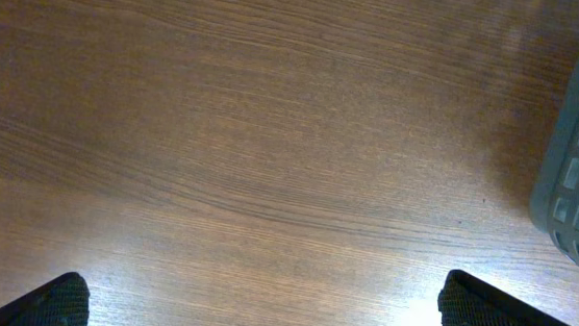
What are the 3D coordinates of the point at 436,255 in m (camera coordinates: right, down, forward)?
(0.152, 0.096, 0.350)

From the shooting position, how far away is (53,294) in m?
0.069

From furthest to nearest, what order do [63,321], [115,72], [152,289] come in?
[152,289], [115,72], [63,321]

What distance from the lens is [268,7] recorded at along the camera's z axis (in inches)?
12.24

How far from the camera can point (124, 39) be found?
310 mm

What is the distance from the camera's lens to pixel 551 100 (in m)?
0.332

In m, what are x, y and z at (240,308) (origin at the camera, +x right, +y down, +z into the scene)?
(-0.052, 0.154, 0.351)

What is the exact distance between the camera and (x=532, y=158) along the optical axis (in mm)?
339

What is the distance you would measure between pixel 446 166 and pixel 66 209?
0.382 metres

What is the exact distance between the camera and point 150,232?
1.104 feet

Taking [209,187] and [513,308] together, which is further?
[209,187]

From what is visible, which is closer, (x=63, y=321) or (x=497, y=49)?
(x=63, y=321)

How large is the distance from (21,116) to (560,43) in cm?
51.6

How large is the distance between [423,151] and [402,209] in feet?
0.200

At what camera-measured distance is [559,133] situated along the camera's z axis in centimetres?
32.5

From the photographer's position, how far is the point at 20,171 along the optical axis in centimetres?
32.3

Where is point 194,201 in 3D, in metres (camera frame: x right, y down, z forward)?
(-0.095, 0.038, 0.333)

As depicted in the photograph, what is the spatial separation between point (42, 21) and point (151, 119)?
13.2 centimetres

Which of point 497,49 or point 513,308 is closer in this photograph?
point 513,308

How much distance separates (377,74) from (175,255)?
0.268m

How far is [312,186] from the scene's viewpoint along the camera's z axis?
33.6 cm

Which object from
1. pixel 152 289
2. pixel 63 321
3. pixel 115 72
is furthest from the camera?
pixel 152 289

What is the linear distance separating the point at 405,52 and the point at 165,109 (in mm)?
233
